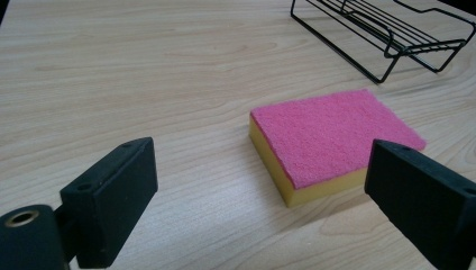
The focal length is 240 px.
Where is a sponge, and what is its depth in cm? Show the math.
Location: (312, 134)
Opposite edges: (324, 96), (352, 186)
Size in pixels = √((352 − 324)² + (186 − 96)²) = 94 px
Physical size ≈ 7.3 cm
Distance = focal length × physical size / size in pixels = 240 × 7.3 / 94 = 18.6 cm
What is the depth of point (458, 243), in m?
0.061
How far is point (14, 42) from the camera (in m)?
0.251
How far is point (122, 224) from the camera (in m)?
0.072
